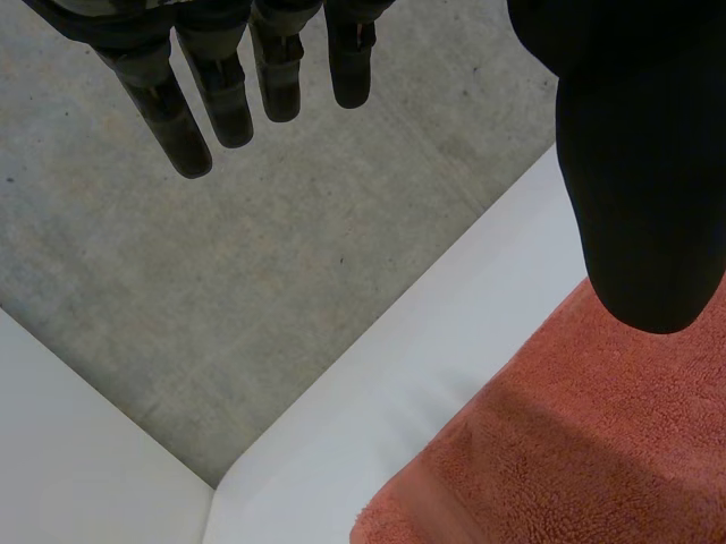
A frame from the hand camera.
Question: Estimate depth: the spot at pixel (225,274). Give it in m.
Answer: I'd estimate 0.618 meters.

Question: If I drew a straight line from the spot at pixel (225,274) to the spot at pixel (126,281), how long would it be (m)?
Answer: It comes to 0.129 meters.

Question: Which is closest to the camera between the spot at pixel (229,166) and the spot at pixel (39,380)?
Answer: The closer one is the spot at pixel (39,380).

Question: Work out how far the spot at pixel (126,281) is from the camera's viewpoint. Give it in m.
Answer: The depth is 0.595 meters.

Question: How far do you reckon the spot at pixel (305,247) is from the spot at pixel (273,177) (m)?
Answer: I'd say 0.107 meters.

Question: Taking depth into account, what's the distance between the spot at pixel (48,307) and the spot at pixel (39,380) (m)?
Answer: 0.110 meters or so.

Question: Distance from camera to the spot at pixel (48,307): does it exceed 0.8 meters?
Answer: no

